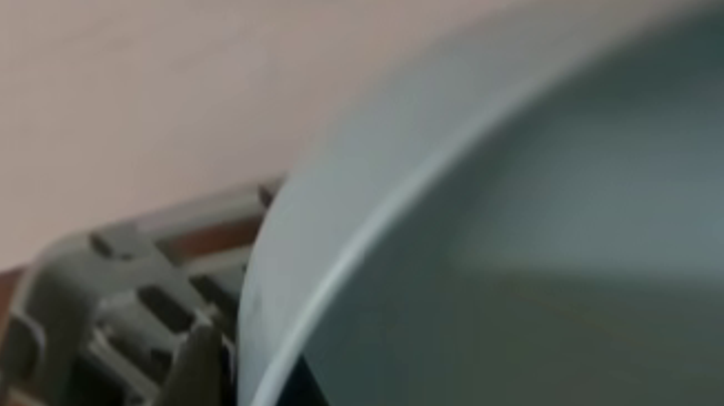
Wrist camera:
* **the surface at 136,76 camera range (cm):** 37.4
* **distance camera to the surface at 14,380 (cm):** 31.3
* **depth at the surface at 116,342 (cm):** 37.6
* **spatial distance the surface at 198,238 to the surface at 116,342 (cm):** 8.9
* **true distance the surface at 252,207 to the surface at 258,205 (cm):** 0.3
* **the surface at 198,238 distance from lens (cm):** 33.5
